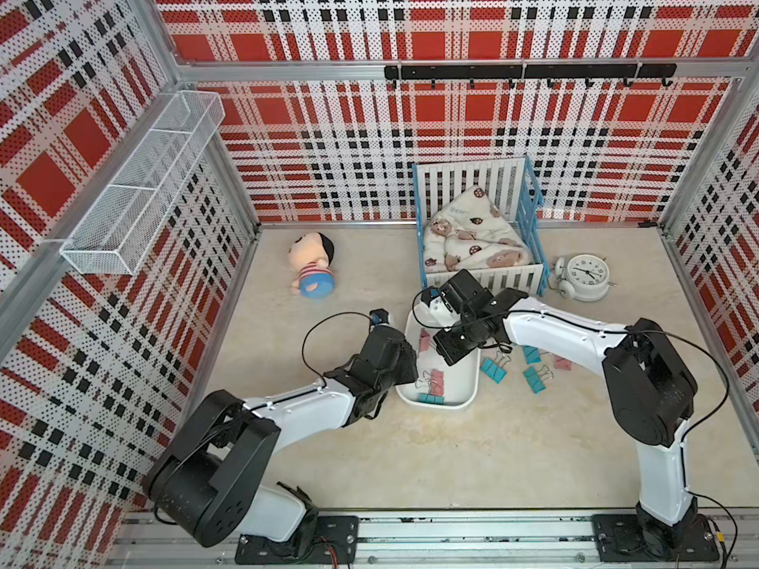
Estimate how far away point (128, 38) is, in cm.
80.1
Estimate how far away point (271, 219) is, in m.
1.273
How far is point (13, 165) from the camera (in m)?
0.583
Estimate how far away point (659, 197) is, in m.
1.210
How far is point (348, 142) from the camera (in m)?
1.090
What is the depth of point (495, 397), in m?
0.922
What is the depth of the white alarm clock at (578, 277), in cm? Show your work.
Edges: (549, 277), (608, 277)
Real span ≈ 13.8 cm
Apparent span = 608 - 549 = 59 px
Focal length ≈ 440 px
Depth = focal length * real span / apparent span = 440 * 13.8 / 59 = 102.9 cm
